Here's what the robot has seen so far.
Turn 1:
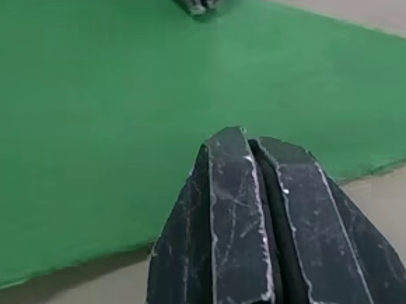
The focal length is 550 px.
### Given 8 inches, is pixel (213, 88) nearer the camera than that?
Yes.

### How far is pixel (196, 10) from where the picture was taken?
4.9 inches.

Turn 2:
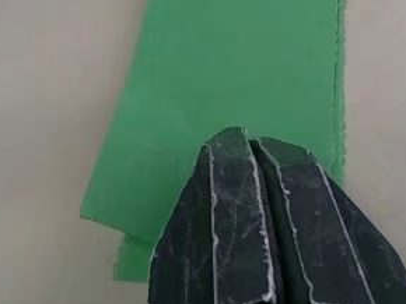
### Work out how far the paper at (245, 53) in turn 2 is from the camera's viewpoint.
4.5 inches.

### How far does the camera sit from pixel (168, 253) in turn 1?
2.7 inches.

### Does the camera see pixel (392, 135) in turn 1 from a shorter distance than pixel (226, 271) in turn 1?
No.

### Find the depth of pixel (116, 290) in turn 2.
3.9 inches.

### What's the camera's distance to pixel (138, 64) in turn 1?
4.8 inches.

